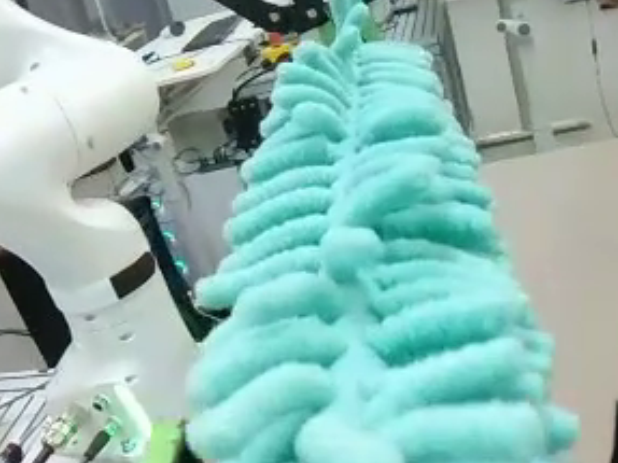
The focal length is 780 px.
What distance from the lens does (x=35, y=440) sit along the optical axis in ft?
2.856

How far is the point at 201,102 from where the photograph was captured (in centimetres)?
232.6

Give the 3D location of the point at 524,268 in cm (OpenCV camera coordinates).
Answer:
(18.5, 3.2, 64.7)

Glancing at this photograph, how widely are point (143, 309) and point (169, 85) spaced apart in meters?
1.467

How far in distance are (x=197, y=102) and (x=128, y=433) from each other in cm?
167.3

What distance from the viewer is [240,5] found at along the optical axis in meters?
0.387

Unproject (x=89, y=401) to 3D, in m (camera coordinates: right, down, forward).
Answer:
(-0.232, 0.179, 0.781)

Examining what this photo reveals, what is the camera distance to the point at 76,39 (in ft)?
2.360

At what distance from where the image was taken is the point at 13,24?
68.7 cm

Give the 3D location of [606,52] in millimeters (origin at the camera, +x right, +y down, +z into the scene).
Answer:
(1626, -982, 3959)

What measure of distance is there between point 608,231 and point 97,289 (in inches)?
18.92

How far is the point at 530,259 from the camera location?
2.144ft

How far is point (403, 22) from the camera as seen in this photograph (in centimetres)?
222.2

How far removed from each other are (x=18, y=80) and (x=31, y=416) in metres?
0.450

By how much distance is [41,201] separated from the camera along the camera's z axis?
673 millimetres

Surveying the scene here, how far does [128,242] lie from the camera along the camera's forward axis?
739 mm

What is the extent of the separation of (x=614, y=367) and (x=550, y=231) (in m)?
0.212
